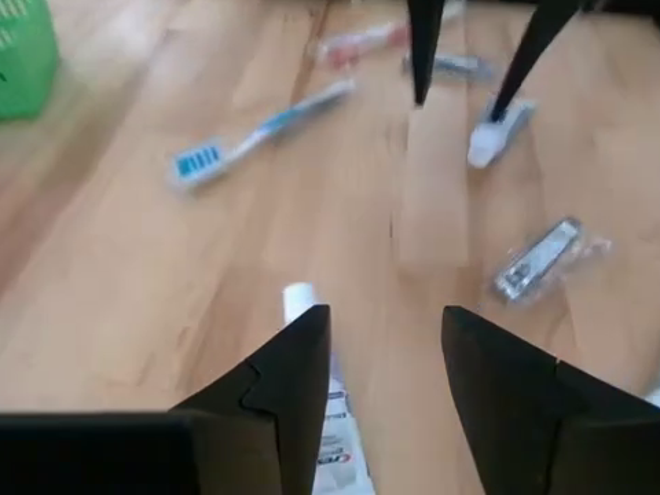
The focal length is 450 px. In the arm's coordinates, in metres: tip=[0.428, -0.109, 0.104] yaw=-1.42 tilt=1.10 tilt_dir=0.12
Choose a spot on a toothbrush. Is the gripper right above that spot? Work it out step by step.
Toothbrush: at (205, 162)
Where the gripper would land: (359, 462)
Error right in the image ≈ -0.096 m
Error up in the image ≈ 0.170 m
Image right, in the arm's axes = (cos(yaw), sin(yaw)) = (cos(-1.42), sin(-1.42)) = (0.150, -0.989)
Image up, in the arm's axes = (-sin(yaw), cos(yaw)) = (0.989, 0.150)
Move = error right · image right + error up · image up = -0.096 · (0.150, -0.989) + 0.170 · (0.989, 0.150) = (0.154, 0.120) m
New position = tip + move = (0.428, -0.109) + (0.154, 0.120) = (0.582, 0.011) m
Length of the move = √(0.154² + 0.120²) = 0.195 m
Lined up (within 0.02 m)? 0.195 ≥ 0.02, so no
